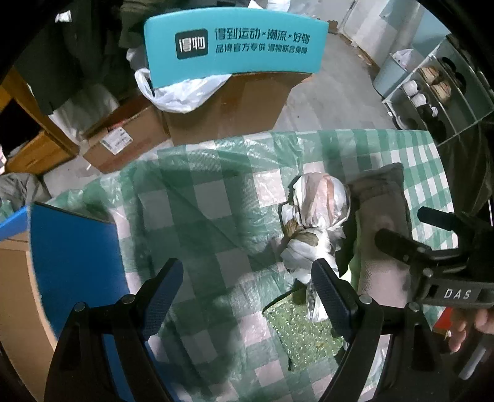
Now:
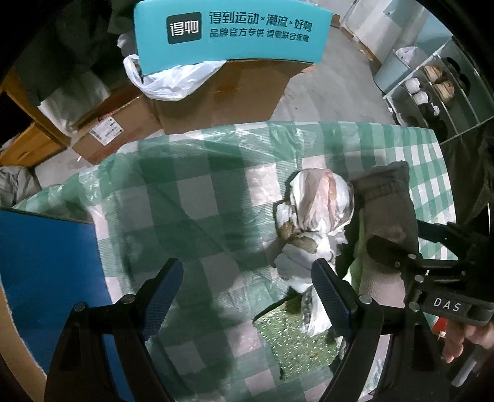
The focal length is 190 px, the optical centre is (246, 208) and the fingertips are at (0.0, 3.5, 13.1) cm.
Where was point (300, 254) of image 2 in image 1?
[303, 247]
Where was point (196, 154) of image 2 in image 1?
[210, 162]
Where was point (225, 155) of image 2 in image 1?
[235, 163]
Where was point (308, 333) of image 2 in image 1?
[313, 320]
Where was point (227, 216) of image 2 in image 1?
[238, 216]
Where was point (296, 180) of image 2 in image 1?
[298, 183]
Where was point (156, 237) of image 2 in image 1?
[176, 235]
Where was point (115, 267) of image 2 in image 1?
[136, 263]
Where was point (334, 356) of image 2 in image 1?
[339, 347]
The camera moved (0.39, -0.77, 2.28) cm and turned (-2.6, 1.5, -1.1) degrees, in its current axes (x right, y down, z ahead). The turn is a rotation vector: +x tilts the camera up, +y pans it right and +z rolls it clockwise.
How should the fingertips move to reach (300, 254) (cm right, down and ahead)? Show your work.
Match in image 1: (303, 247)
Lens distortion: small
With the camera's turn undone = (303, 247) rotated by (2.6, -1.5, 1.1) degrees = (297, 239)
Disparity in y = 239 - 254 = -15 px
Pixels from centre = 239 - 208 = 31 px
Depth = (focal length * move down - pixels from centre * move ahead) / disparity = (190 * (-0.77) - 31 * 2.28) / (-15) = (-146.3 - 70.68) / (-15) = -216.98 / (-15) = 14.5 cm
Right of the camera ~ 4.4 cm
Down from the camera ~ 3.7 cm
Offset = (right, down, depth) - fingertips = (4.4, 3.7, 14.5) - (0.0, 3.5, 13.1) = (4.4, 0.2, 1.4) cm
Between the fingers? maybe
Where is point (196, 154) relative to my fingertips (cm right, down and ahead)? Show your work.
Match in image 1: (210, 162)
Lens distortion: small
With the camera's turn undone = (210, 162) rotated by (2.6, -1.5, 1.1) degrees = (205, 152)
Disparity in x = 205 - 196 = 9 px, too small to triangulate
Estimated depth ~ 15.3 cm
Right of the camera ~ -4.2 cm
Down from the camera ~ -4.6 cm
Offset = (right, down, depth) - fingertips = (-4.2, -4.6, 15.3) - (0.0, 3.5, 13.1) = (-4.2, -8.1, 2.2) cm
Between the fingers? no
